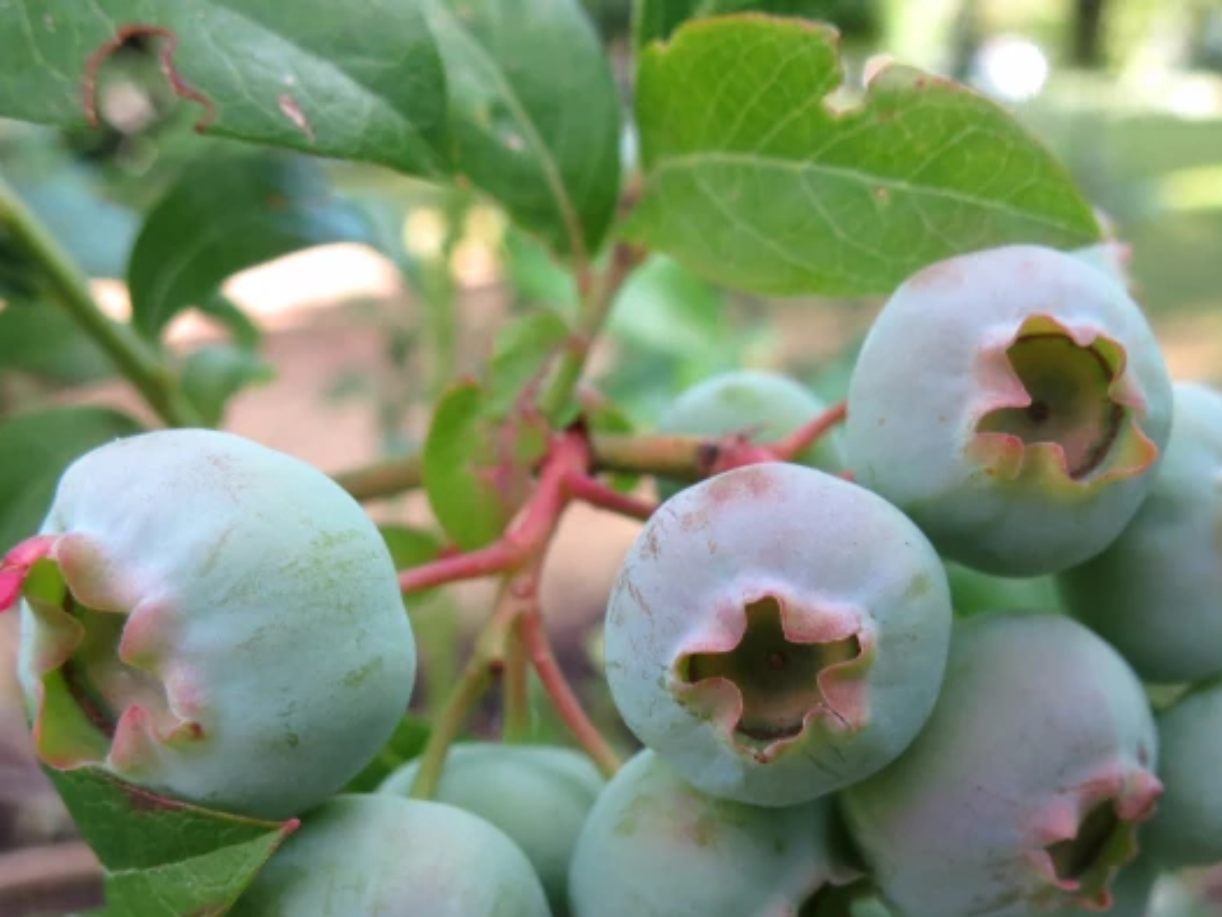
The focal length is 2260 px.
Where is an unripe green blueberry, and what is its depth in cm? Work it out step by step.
Location: (208, 622)
Opposite edges: (17, 548), (403, 706)
Span in pixels = √((403 − 17)² + (706 − 548)²) = 417 px
Physical span ≈ 1.5 cm
Depth = focal length × physical span / span in pixels = 2260 × 1.5 / 417 = 8.1 cm
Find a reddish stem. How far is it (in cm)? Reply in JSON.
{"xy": [520, 527], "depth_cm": 9.7}
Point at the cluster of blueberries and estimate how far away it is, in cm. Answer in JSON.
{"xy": [755, 694], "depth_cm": 8.3}
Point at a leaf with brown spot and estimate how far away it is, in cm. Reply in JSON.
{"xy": [164, 871], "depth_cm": 8.1}
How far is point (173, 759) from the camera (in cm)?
8.0
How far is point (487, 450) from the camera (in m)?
0.103
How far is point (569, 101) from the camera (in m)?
0.109
